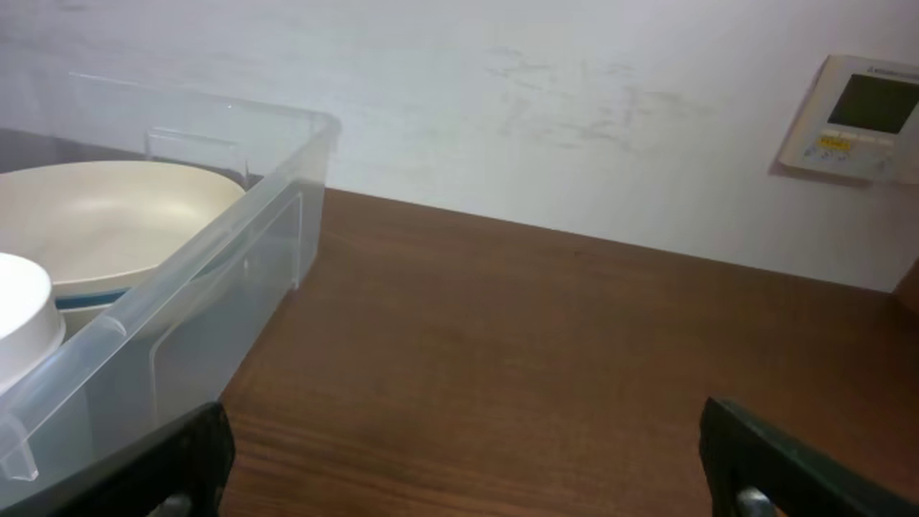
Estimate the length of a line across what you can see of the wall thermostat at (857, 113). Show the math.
Real size ~ 13.3 cm
Edges: (847, 176), (867, 59)
Size in the image = sqrt((867 - 847)**2 + (176 - 59)**2) = 119 px
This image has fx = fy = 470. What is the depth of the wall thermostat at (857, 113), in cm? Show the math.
Depth = focal length * real size / size in the image = 470 * 13.3 / 119 = 52.5 cm
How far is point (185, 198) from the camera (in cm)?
41.1
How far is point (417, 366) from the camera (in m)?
0.36
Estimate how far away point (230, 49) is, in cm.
56.6
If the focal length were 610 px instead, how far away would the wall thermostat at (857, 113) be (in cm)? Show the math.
Depth = focal length * real size / size in the image = 610 * 13.3 / 119 = 68.2 cm
